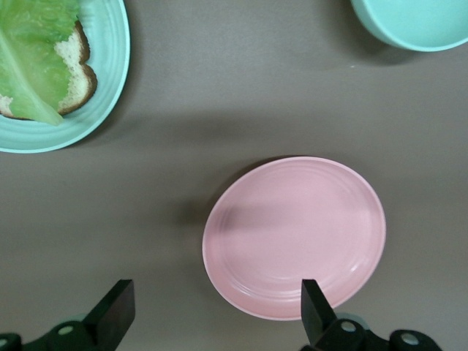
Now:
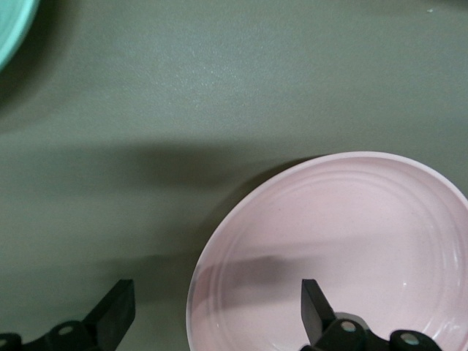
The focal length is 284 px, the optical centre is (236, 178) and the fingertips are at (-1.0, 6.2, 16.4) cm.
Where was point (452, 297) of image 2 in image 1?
[367, 244]
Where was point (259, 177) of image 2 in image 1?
[252, 164]
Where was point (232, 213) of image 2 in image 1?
[239, 180]
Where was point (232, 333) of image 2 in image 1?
[228, 253]
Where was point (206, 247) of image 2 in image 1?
[220, 198]
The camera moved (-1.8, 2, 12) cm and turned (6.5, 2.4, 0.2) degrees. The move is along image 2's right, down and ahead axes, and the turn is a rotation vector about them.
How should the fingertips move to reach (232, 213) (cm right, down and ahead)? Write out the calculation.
Match in image 1: (239, 180)
Lens distortion: small
With the camera's turn undone = (239, 180) rotated by (-6.5, -2.4, -0.2) degrees = (227, 212)
Shift in x = 227 - 232 = -5 px, too small to triangulate
Depth ≈ 15.7 cm
Right of the camera = (x - centre x) * depth / focal length = (232 - 236) * 15.7 / 284 = -0.2 cm
Down from the camera = (y - centre y) * depth / focal length = (213 - 178) * 15.7 / 284 = 1.9 cm
Offset = (right, down, depth) - fingertips = (-0.2, 1.9, 15.7) - (-1.0, 6.2, 16.4) = (0.8, -4.3, -0.7) cm
Between the fingers? no
